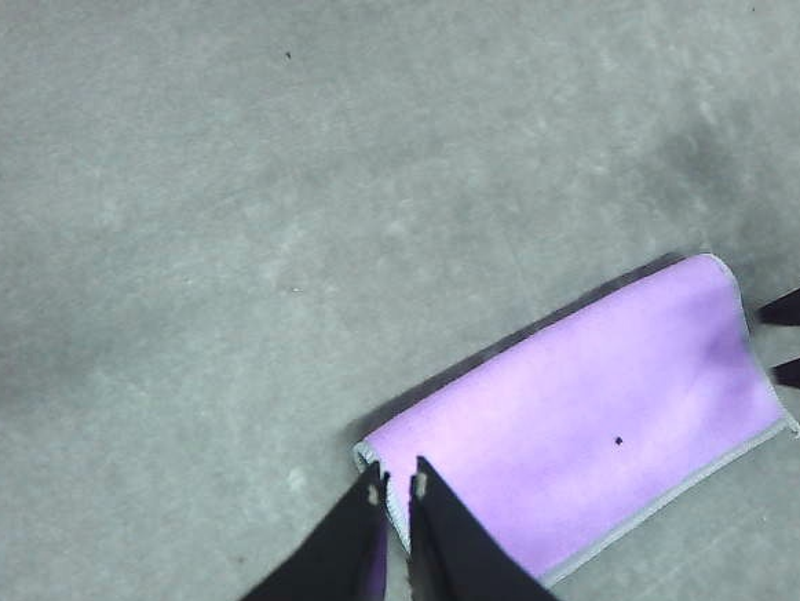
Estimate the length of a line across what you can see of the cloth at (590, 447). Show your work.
Actual span ≈ 12.4 cm
Edges: (526, 339), (636, 523)
Span in the image = √((636 − 526)² + (523 − 339)²) = 214 px
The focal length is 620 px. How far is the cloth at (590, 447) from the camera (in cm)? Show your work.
Depth = focal length × actual span ÷ span in the image = 620 × 12.4 ÷ 214 = 35.9 cm
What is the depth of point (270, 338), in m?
0.317
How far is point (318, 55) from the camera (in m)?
0.355
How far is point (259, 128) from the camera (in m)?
0.336
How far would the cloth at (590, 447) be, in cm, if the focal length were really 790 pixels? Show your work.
Depth = focal length × actual span ÷ span in the image = 790 × 12.4 ÷ 214 = 45.8 cm
